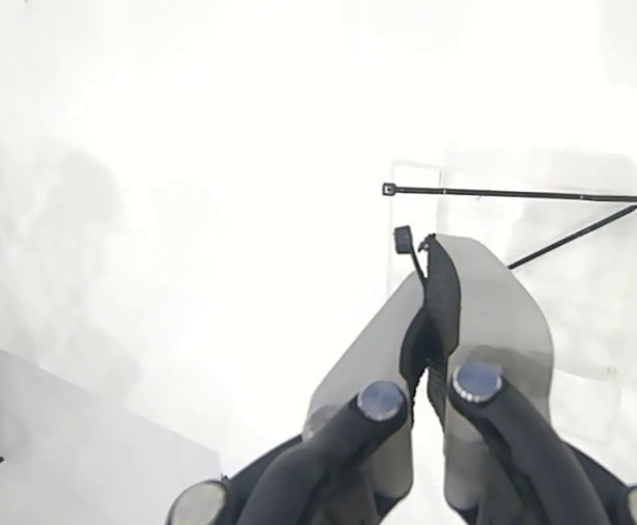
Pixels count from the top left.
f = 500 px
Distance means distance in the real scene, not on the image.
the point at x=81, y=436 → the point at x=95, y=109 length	222.2 centimeters
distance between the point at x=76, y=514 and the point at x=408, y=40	288.3 centimeters
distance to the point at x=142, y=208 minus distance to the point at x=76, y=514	-219.8 centimeters
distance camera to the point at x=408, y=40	19.3 centimeters
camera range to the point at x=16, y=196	39.7 centimeters
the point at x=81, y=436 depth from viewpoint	222.5 centimeters
